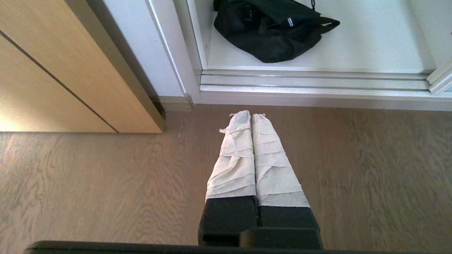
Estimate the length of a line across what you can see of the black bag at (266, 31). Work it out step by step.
Real span ≈ 39.3 cm
Edge pixels: (218, 31), (328, 31)
Span in the image = 328 - 218 = 110 px
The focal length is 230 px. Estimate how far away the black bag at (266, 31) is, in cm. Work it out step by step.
Depth = focal length * real span / span in the image = 230 * 39.3 / 110 = 82.2 cm
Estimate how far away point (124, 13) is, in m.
0.469
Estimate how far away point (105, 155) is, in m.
0.780
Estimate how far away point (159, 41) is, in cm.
53.8
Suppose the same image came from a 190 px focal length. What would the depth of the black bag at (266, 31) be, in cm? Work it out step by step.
Depth = focal length * real span / span in the image = 190 * 39.3 / 110 = 67.9 cm
